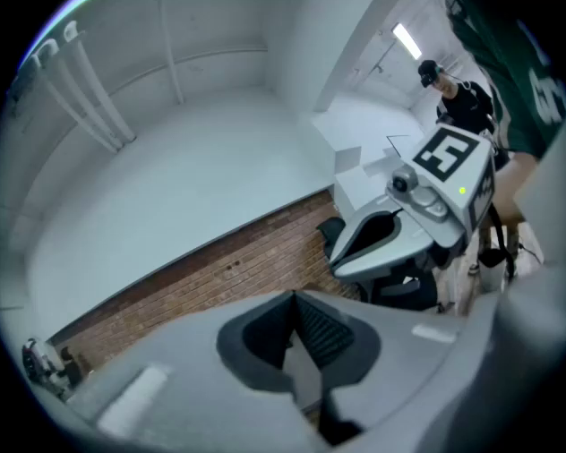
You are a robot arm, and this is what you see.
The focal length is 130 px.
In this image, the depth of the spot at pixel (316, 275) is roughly 114 centimeters.
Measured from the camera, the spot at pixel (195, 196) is 91 centimeters away.
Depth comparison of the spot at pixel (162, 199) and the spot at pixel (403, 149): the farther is the spot at pixel (403, 149).
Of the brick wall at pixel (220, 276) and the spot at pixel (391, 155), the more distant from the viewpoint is the spot at pixel (391, 155).
